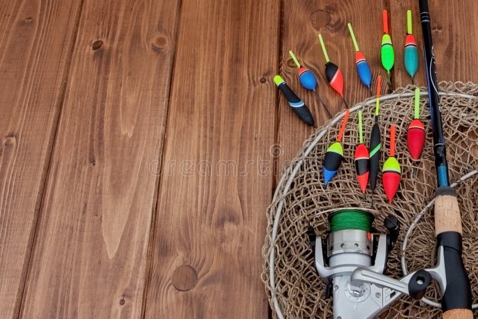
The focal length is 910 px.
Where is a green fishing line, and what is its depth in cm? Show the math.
Pixel: (351, 220)
Endpoints: (328, 221), (373, 220)
Span in pixels = sqrt((373 - 328)^2 + (221 - 220)^2) = 45 px
Actual span: about 4.6 cm
Depth = focal length * actual span / span in pixels = 910 * 4.6 / 45 = 93.0 cm
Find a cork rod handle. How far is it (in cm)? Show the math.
Pixel: (447, 215)
Endpoints: (445, 195), (449, 231)
Span in pixels = sqrt((449 - 445)^2 + (231 - 195)^2) = 36 px
Actual span: about 3.7 cm
Depth = focal length * actual span / span in pixels = 910 * 3.7 / 36 = 93.5 cm
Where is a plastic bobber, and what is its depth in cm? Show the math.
Pixel: (361, 158)
Endpoints: (359, 110), (363, 193)
Span in pixels = sqrt((363 - 359)^2 + (193 - 110)^2) = 83 px
Actual span: about 9.1 cm
Depth = focal length * actual span / span in pixels = 910 * 9.1 / 83 = 99.8 cm
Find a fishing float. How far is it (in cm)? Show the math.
Pixel: (374, 142)
Endpoints: (372, 191), (379, 75)
Span in pixels = sqrt((379 - 372)^2 + (191 - 75)^2) = 116 px
Actual span: about 12.9 cm
Depth = focal length * actual span / span in pixels = 910 * 12.9 / 116 = 101.2 cm
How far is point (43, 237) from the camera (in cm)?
107.1
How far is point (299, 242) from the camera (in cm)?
99.3
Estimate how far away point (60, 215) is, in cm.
108.1
